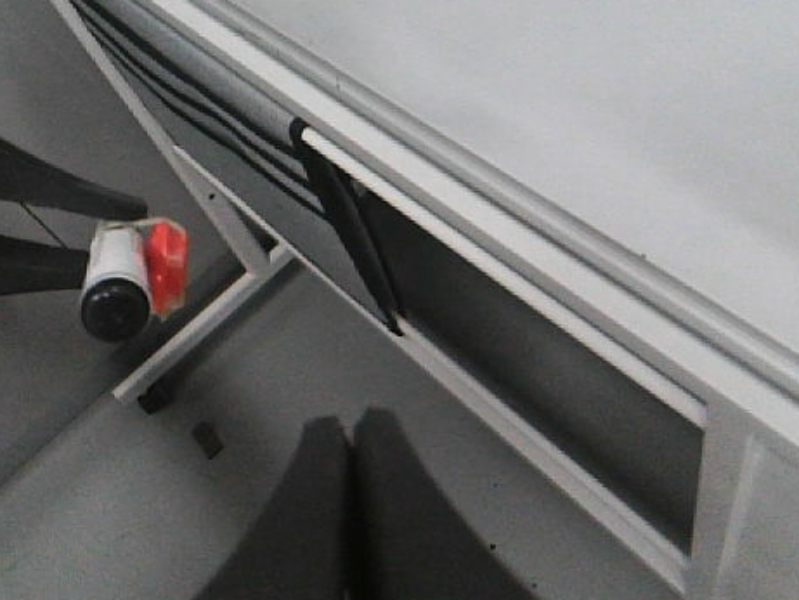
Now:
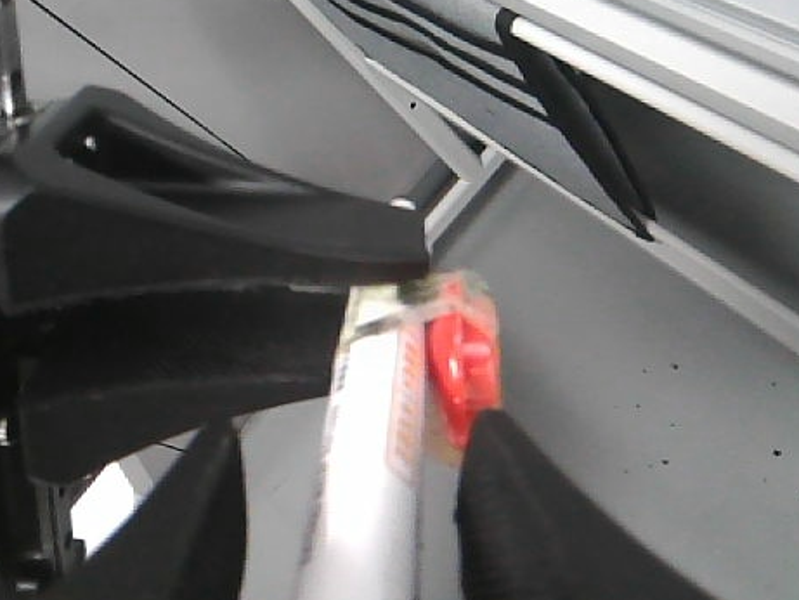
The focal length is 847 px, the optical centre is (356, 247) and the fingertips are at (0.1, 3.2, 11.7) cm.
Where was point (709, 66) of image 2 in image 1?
[455, 195]
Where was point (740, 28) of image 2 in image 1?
[477, 170]
